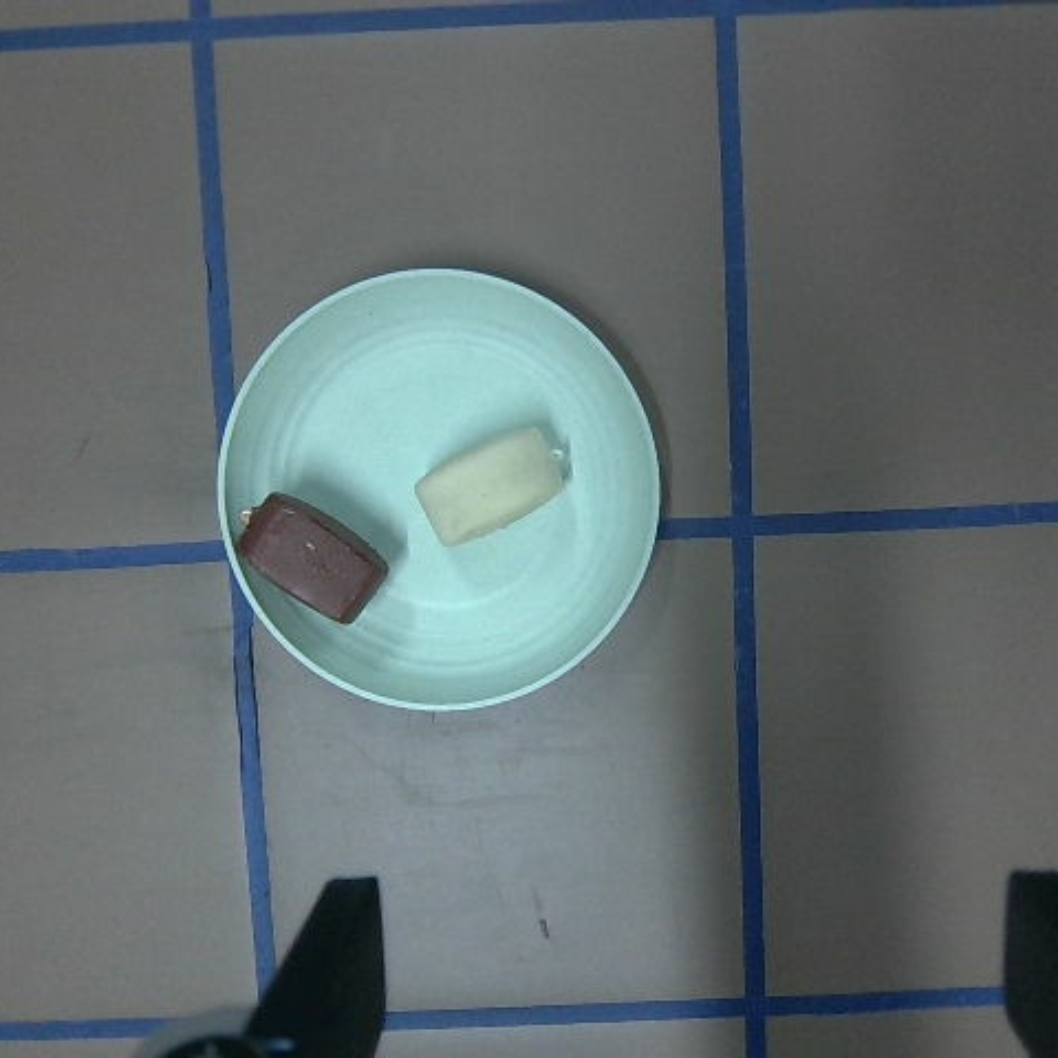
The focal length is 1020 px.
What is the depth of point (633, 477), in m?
0.471
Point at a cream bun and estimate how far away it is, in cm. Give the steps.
Pixel: (486, 486)
Endpoints: (429, 517), (563, 450)
Size in the image = √((563 − 429)² + (517 − 450)²) = 150 px
True size ≈ 7.2 cm
Distance = focal length × true size / size in the image = 1020 × 7.2 / 150 = 49.0 cm
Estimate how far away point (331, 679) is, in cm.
46.7
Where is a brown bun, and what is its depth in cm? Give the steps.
Pixel: (311, 554)
Endpoints: (247, 516), (373, 597)
Size in the image = √((373 − 247)² + (597 − 516)²) = 150 px
True size ≈ 6.5 cm
Distance = focal length × true size / size in the image = 1020 × 6.5 / 150 = 44.2 cm
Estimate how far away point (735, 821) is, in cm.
50.1
